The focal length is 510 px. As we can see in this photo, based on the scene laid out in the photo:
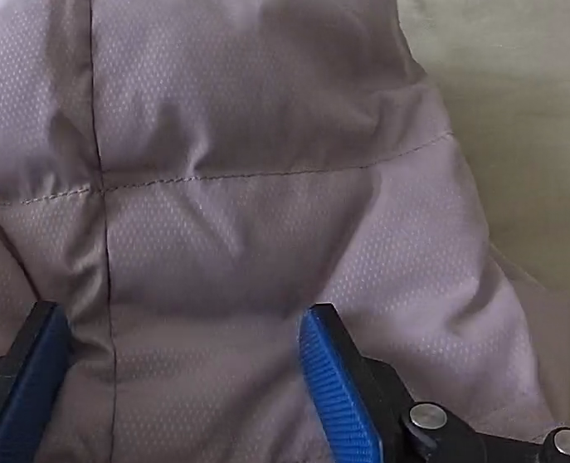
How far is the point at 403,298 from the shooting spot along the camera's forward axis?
0.400 feet

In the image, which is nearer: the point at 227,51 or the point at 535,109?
the point at 227,51

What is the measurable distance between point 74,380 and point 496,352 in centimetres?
9.7

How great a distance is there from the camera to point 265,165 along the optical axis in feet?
0.422

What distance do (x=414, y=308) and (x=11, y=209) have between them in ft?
0.341

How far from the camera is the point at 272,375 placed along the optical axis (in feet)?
0.376

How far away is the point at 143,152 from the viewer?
121 mm

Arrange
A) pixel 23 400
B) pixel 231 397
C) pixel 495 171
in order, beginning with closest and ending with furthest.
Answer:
pixel 23 400, pixel 231 397, pixel 495 171

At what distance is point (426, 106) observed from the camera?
0.144m

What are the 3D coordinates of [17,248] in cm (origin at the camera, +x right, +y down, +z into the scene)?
(-6.6, 0.5, 11.4)

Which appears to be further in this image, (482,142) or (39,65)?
(482,142)

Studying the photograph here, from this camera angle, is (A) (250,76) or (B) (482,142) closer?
(A) (250,76)

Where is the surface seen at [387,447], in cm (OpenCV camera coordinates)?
(1.7, 3.4, 7.4)

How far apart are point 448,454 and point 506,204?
14.5cm

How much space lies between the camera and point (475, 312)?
11.6 cm

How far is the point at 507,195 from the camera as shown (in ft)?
0.641

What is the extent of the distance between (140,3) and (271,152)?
0.180 feet

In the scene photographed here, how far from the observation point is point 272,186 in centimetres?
12.8

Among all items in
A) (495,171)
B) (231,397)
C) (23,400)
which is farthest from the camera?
(495,171)

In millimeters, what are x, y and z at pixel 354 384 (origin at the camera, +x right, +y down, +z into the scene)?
(13, 28, 89)

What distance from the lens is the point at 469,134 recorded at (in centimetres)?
20.9

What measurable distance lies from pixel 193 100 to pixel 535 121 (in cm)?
17.1
